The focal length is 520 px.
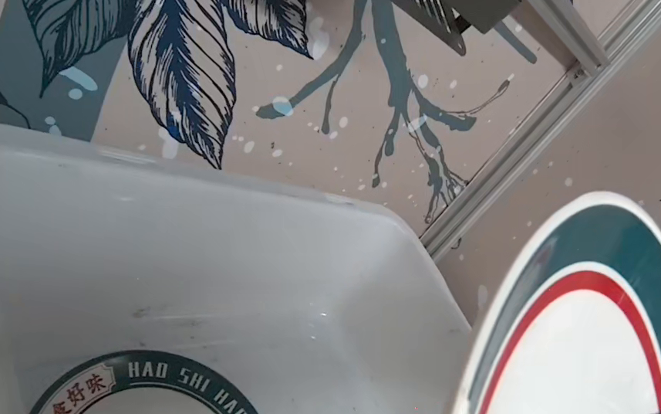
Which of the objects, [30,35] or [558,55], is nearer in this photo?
[30,35]

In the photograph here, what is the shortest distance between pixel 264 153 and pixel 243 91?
87 millimetres

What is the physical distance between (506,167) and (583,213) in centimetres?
74.1

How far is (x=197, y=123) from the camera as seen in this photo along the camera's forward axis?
1.929 ft

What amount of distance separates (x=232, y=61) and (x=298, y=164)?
6.54 inches

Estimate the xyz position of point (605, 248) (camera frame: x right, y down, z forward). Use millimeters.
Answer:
(86, 12, 150)

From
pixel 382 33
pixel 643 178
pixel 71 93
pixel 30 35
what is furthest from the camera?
pixel 643 178

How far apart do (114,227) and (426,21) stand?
0.876 ft

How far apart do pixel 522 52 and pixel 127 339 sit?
0.586 m

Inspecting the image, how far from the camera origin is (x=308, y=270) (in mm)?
570

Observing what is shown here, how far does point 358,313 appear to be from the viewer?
617 millimetres

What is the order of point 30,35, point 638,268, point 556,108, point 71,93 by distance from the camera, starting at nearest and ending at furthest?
point 638,268, point 30,35, point 71,93, point 556,108

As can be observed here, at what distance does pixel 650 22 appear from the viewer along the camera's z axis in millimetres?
713

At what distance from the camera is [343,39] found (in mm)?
595

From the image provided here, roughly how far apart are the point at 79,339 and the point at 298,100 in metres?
0.324

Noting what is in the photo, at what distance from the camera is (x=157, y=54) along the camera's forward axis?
0.523 meters

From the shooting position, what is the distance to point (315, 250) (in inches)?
21.78

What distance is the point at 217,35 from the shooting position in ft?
1.755

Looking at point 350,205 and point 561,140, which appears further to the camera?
point 561,140

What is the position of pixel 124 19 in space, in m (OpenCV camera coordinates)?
(-0.163, -0.139, 0.492)

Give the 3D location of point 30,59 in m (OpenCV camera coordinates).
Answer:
(-0.231, -0.103, 0.482)

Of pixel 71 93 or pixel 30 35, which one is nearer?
pixel 30 35

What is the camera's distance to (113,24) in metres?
0.491
